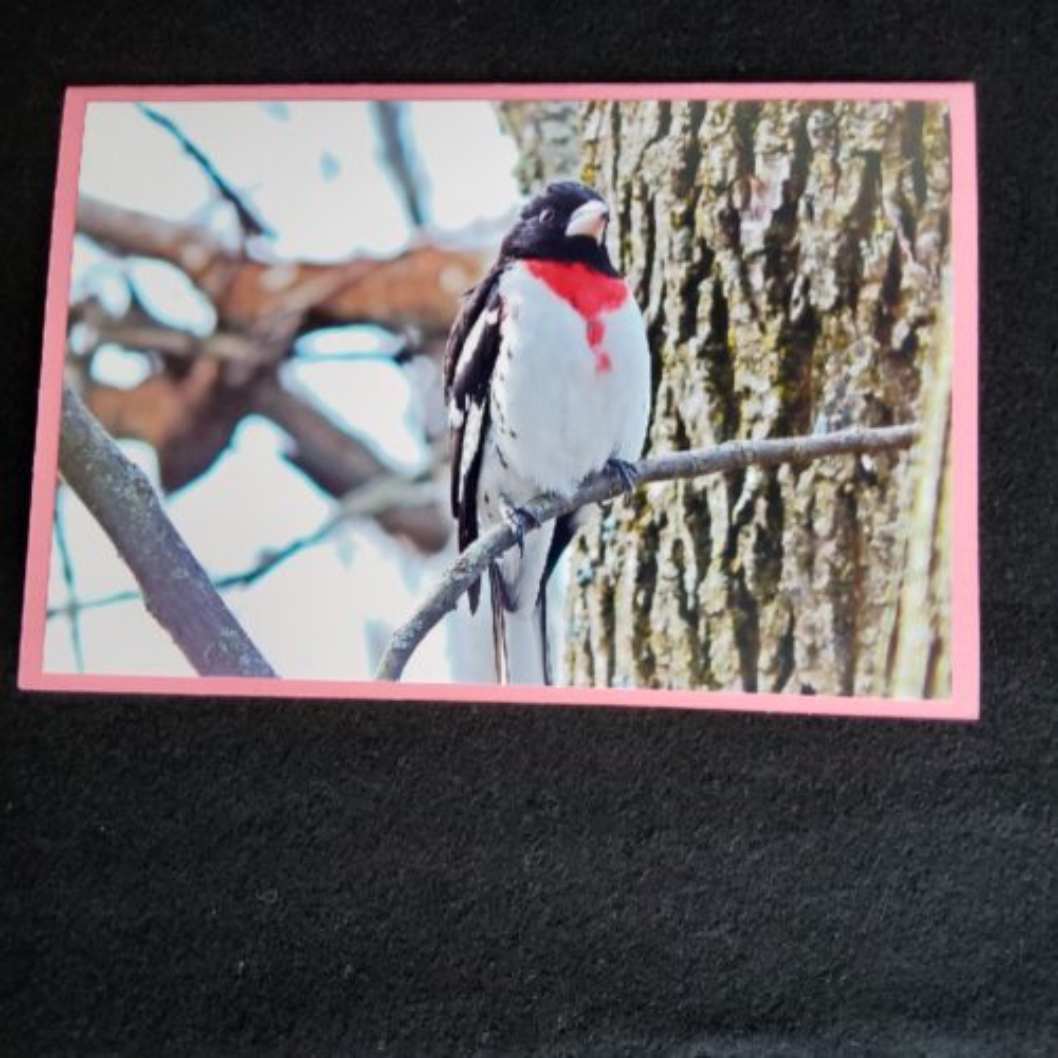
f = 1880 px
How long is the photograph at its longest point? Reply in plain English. It measures roughly 0.168 m.
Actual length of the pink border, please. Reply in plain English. Roughly 0.170 m at its longest.
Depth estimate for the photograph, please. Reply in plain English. It's roughly 0.335 m from the lens.
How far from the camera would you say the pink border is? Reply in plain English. 0.339 m, roughly.
